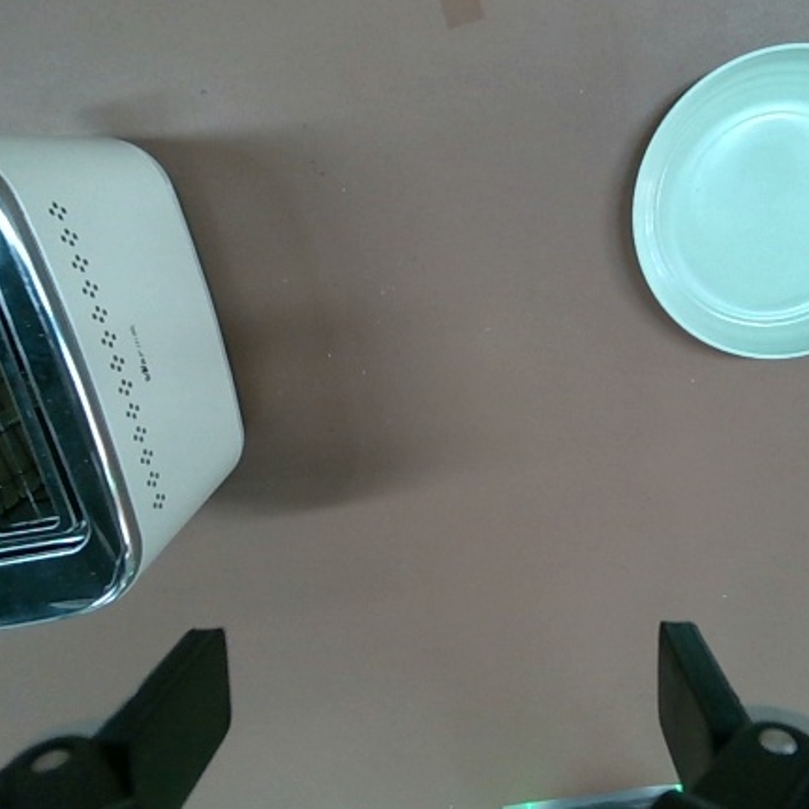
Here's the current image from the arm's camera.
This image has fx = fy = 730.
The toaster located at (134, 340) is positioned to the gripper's left.
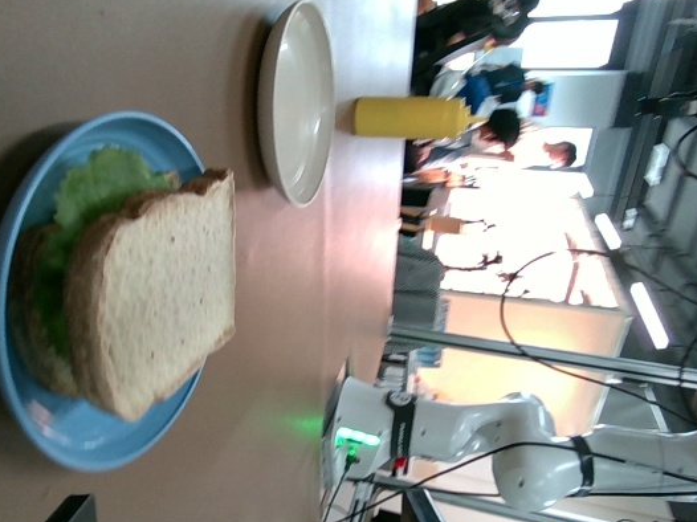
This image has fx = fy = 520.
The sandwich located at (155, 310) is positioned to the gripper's left.
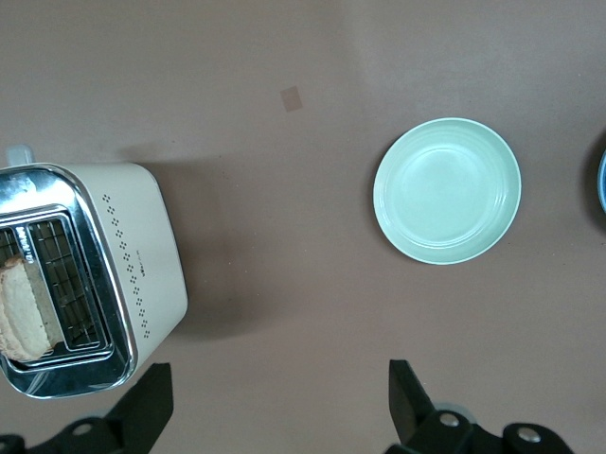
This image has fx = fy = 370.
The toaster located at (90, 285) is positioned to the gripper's left.
